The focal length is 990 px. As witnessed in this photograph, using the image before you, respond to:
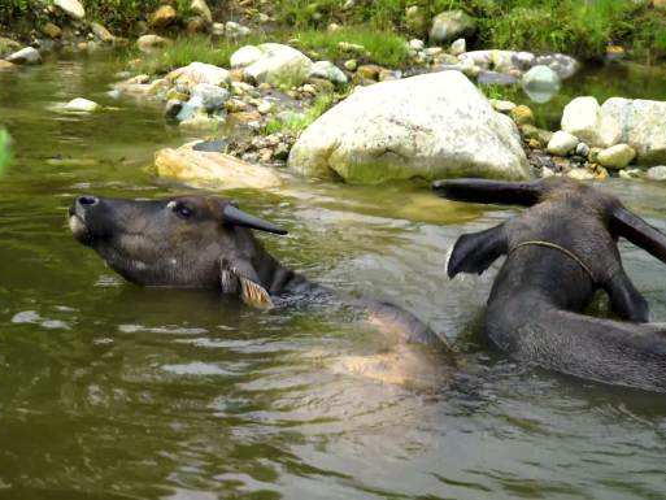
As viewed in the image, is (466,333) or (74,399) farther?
(466,333)

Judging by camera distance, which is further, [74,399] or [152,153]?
[152,153]

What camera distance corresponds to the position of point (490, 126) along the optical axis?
33.3ft

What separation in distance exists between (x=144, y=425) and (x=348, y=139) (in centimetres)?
619

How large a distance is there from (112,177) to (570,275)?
5.23 meters

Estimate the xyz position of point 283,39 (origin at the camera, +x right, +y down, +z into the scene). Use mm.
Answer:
(-1009, -4298, 20294)

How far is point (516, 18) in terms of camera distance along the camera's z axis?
71.8 feet

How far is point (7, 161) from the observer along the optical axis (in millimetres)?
1380

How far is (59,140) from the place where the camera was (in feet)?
37.0

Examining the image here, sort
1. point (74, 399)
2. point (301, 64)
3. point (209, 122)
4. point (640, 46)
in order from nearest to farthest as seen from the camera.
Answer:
point (74, 399) → point (209, 122) → point (301, 64) → point (640, 46)

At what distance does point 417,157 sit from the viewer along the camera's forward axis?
32.1ft

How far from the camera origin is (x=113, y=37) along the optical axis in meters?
21.9

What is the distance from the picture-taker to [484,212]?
8.63m

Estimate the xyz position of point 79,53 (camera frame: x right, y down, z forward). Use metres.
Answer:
(-5.15, -3.99, 20.10)

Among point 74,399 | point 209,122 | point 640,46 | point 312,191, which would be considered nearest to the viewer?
point 74,399

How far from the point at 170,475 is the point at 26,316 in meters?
2.11

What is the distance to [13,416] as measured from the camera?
4044 mm

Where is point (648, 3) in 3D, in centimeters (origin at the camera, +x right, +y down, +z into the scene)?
(761, -595, 2418)

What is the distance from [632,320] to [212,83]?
10.3 meters

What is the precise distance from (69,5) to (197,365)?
60.0 feet

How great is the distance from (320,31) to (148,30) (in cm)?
412

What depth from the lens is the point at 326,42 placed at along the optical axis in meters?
18.8

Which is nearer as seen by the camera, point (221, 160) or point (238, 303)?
point (238, 303)
